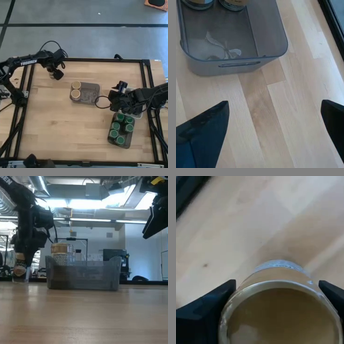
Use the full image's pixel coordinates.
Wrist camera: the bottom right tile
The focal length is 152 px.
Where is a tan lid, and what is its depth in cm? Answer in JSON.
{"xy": [279, 311], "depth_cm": 8.4}
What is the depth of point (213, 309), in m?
0.07
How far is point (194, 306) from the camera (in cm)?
6.9
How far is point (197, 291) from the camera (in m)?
0.20
